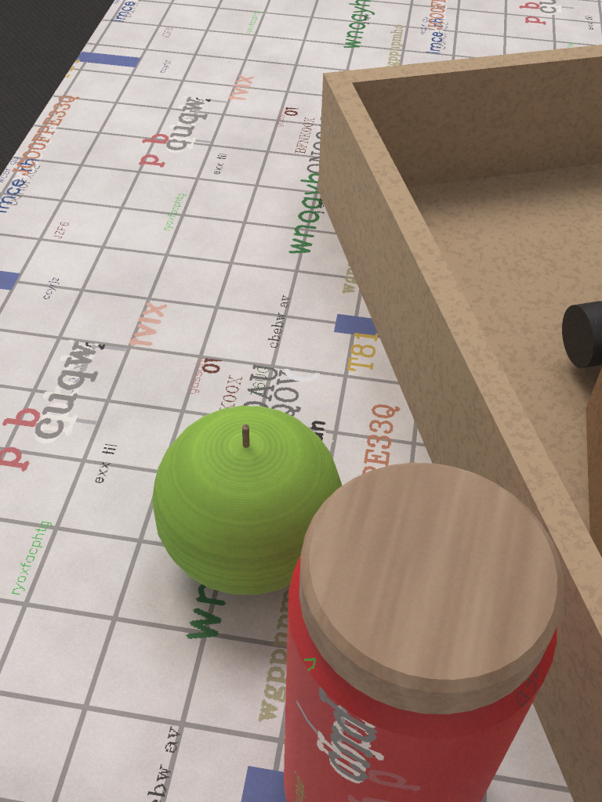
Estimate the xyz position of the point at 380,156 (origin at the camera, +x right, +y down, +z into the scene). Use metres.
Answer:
(0.038, -0.117, 0.436)

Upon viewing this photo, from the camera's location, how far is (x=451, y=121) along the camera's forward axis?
514mm

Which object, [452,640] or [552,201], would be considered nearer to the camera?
[452,640]

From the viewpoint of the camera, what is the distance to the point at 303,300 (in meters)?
0.479

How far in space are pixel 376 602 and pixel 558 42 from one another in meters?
0.586

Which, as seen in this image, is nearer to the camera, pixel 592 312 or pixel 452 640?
pixel 452 640

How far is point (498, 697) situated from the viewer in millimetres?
198

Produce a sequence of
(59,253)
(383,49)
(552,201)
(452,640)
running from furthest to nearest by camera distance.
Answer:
1. (383,49)
2. (552,201)
3. (59,253)
4. (452,640)

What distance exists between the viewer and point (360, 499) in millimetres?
218

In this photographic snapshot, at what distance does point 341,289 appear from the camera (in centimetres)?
48.5

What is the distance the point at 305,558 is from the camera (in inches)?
8.20

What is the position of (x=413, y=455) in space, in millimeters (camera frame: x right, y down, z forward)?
(51, 25, 412)

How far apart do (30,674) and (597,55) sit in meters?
0.429

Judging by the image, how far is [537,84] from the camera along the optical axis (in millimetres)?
509

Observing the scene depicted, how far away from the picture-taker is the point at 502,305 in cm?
47.5

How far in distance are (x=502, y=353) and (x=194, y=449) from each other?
188mm

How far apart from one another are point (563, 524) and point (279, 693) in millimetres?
122

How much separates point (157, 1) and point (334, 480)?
50.4 cm

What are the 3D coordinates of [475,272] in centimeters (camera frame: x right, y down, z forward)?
(9.4, -7.0, 49.2)

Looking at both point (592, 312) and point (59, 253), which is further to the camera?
point (59, 253)

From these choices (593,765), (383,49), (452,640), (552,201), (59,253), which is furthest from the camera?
(383,49)

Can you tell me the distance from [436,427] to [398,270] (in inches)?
2.91

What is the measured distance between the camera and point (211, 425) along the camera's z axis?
1.108ft
